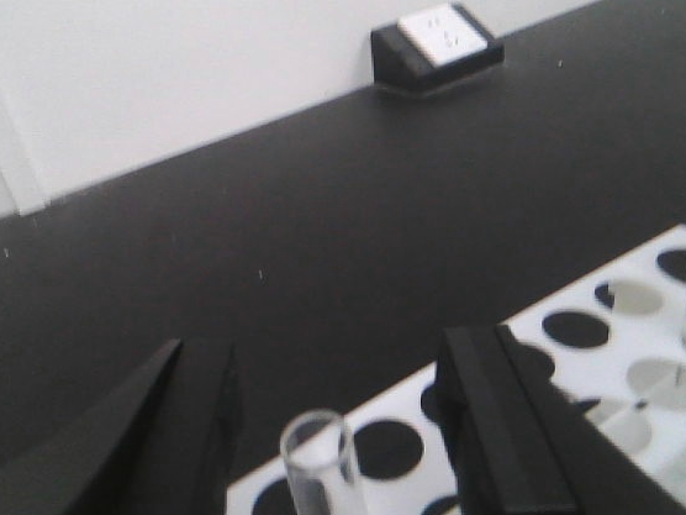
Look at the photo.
The distance from the camera to the surface at (216, 374) is 10.4 cm.
The camera is separated from the surface at (253, 456) by 31.9 cm.
From the viewpoint of this photo, the surface at (56, 10) is 54.8 cm away.
Seen from the camera, the surface at (629, 38) lies at a depth of 79.4 cm.
Relative to the camera, the surface at (489, 195) sits at a depth of 50.6 cm.
Relative to the camera, the surface at (121, 367) sits at a depth of 38.9 cm.
